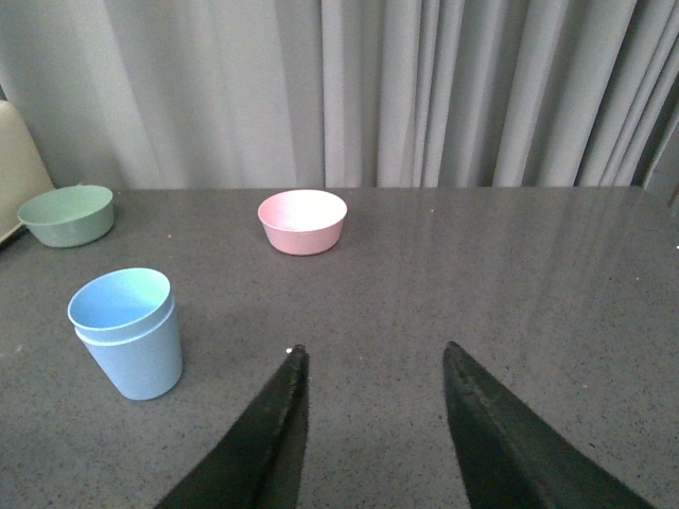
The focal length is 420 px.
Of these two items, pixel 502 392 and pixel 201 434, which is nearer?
pixel 502 392

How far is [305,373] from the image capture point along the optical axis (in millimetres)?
88

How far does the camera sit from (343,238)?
602 mm

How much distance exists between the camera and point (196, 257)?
56.1 centimetres

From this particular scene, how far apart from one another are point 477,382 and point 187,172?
0.746 m

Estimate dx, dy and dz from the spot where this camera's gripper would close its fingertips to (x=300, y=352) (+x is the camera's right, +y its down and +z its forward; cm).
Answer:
(-1.6, -0.2, -0.7)

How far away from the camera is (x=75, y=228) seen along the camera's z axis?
0.573 meters

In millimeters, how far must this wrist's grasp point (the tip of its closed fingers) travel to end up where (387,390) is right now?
295

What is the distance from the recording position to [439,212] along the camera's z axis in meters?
0.669

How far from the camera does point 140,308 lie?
386 millimetres

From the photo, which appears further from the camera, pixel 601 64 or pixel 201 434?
pixel 601 64

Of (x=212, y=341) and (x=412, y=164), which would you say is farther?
(x=412, y=164)

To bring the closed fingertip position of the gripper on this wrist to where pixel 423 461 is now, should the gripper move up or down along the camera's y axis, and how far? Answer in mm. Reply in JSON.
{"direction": "down", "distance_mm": 132}

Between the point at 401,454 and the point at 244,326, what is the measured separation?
209 mm

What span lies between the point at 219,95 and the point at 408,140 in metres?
0.310

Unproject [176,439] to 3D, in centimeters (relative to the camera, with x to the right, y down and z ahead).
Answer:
(-13.1, 14.5, 33.7)

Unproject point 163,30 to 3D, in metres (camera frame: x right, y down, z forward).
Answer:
(-0.258, -0.337, 0.615)

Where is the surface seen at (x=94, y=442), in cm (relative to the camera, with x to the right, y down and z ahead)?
(-19.6, 14.7, 33.5)

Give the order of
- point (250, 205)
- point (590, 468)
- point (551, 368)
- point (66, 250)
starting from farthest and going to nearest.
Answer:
point (250, 205) → point (66, 250) → point (551, 368) → point (590, 468)

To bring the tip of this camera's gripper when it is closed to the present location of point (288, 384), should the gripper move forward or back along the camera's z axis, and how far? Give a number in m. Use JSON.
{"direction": "back", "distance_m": 0.019}

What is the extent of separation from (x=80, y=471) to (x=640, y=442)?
43.5 cm

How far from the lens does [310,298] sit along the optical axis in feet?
1.601

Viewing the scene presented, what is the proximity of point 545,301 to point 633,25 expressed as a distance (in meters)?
0.425

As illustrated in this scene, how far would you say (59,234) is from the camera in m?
0.570

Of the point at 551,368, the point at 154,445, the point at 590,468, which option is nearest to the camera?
the point at 590,468

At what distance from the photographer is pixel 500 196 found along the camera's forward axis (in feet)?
2.358

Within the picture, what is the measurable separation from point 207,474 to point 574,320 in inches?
18.93
